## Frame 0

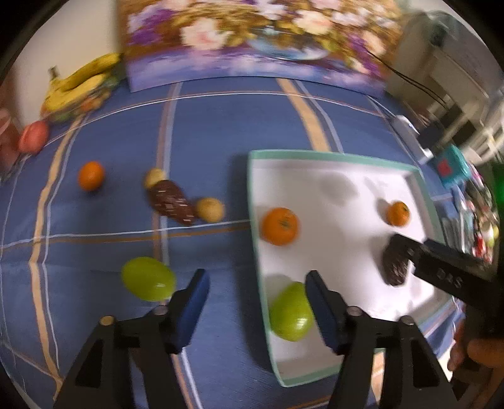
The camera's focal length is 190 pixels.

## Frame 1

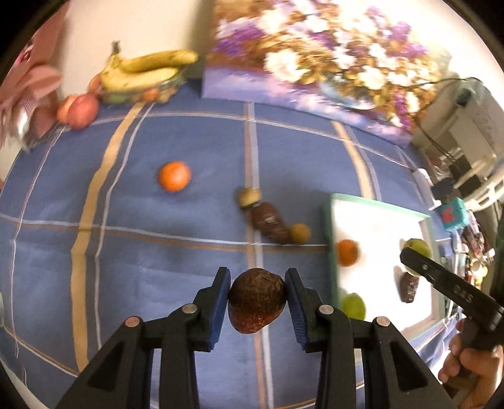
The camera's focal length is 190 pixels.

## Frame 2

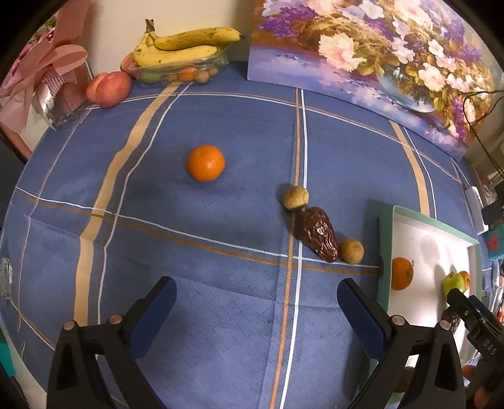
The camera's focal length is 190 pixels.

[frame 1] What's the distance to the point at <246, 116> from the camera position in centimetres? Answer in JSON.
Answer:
{"answer_cm": 31.6}
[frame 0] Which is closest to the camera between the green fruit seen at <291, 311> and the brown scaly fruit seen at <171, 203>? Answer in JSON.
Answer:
{"answer": "green fruit"}
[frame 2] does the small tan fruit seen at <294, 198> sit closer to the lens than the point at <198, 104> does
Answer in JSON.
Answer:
{"answer": true}
